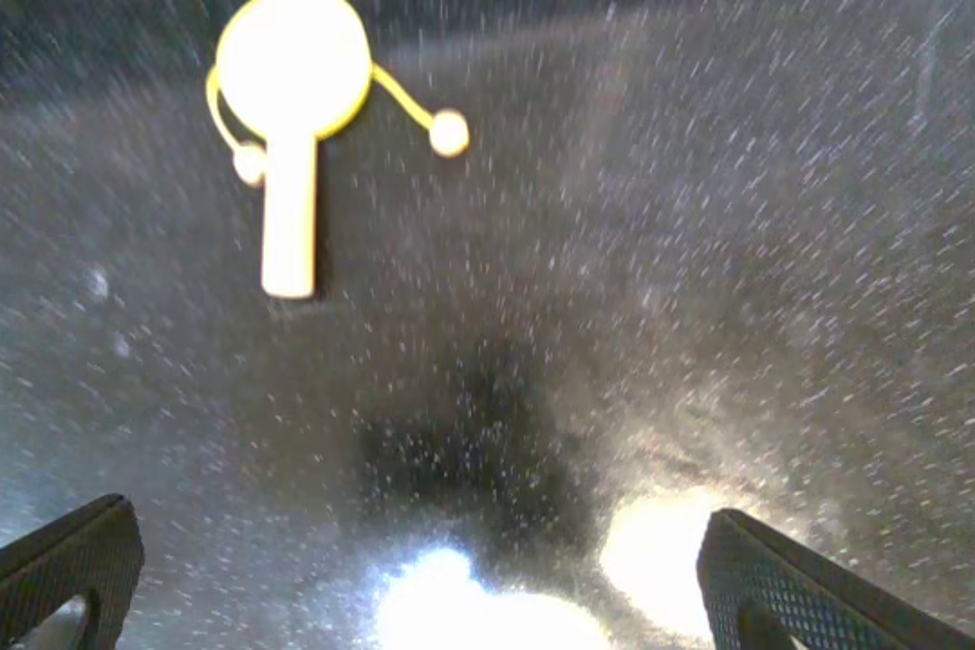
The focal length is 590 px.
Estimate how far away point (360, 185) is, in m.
0.195
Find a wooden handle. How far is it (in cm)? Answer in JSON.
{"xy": [291, 147], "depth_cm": 18.3}
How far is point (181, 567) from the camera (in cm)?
19.2
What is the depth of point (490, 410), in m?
0.184
